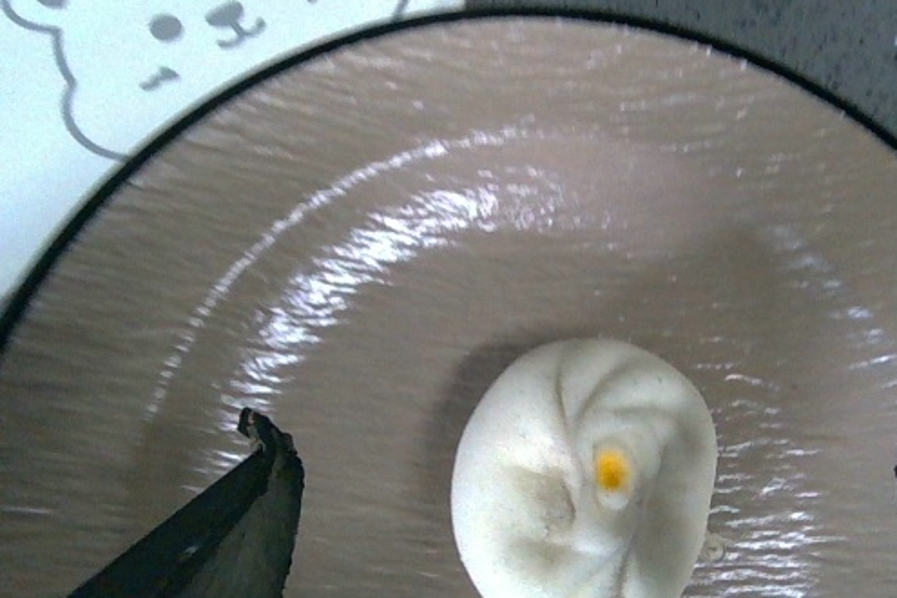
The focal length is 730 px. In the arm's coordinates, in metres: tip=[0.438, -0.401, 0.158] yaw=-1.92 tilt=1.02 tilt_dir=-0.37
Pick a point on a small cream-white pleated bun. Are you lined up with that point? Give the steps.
Small cream-white pleated bun: at (586, 499)
Going straight down, the gripper lands at: (569, 506)
Gap right in the image ≈ 0.004 m
Gap up in the image ≈ 0.001 m
Image right, in the arm's axes = (cos(yaw), sin(yaw)) = (cos(-1.92), sin(-1.92)) = (-0.342, -0.940)
Image up, in the arm's axes = (-sin(yaw), cos(yaw)) = (0.940, -0.342)
Move = gap right × image right + gap up × image up = 0.004 × (-0.342, -0.940) + 0.001 × (0.940, -0.342) = (0.000, -0.004) m
Goal = tip + move = (0.438, -0.401) + (0.000, -0.004) = (0.438, -0.405) m
Length of the move = √(0.000² + (-0.004)²) = 0.004 m
Lined up (within 0.02 m)? 0.004 < 0.02, so yes
